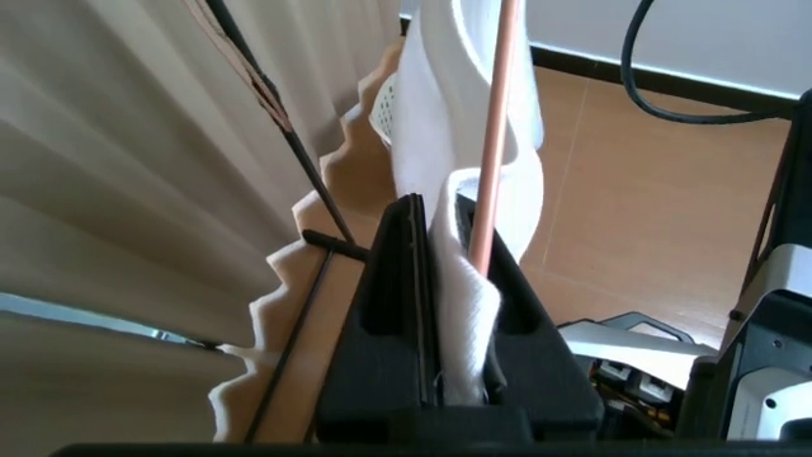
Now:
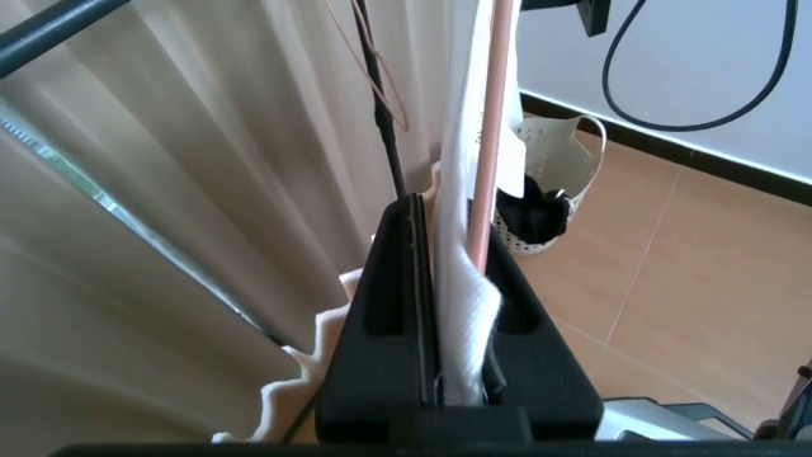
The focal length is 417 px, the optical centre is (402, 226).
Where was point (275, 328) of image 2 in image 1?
[205, 333]
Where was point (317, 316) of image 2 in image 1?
[251, 306]
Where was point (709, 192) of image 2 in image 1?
[616, 102]
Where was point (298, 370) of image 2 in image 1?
[243, 365]
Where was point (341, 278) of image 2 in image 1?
[269, 260]
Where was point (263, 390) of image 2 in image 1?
[210, 395]
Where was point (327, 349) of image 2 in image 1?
[270, 336]
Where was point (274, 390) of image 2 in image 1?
[222, 391]
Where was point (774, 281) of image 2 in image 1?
[679, 180]
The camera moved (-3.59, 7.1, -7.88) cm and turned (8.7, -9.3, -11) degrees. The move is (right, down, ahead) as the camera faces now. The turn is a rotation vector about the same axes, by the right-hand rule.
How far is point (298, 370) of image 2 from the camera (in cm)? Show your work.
Match in image 1: (243, 365)
Lens distortion: small
Without the rotation = (243, 365) rotated by (-8.7, 9.3, 11) degrees = (280, 402)
Parallax in y = 402 - 370 = 32 px
Pixels from centre = 402 - 226 = 176 px
Depth = (focal length * move down - pixels from centre * move ahead) / parallax = (417 * 7.1 - 176 * (-7.88)) / 32 = (2960.7 - (-1386.88)) / 32 = 4347.58 / 32 = 135.9 cm
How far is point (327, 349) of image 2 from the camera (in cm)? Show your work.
Match in image 1: (270, 336)
Lens distortion: small
Without the rotation = (270, 336) rotated by (-8.7, 9.3, 11) degrees = (312, 379)
Parallax in y = 379 - 349 = 30 px
Pixels from centre = 379 - 226 = 153 px
Depth = (focal length * move down - pixels from centre * move ahead) / parallax = (417 * 7.1 - 153 * (-7.88)) / 30 = (2960.7 - (-1205.64)) / 30 = 4166.34 / 30 = 138.9 cm
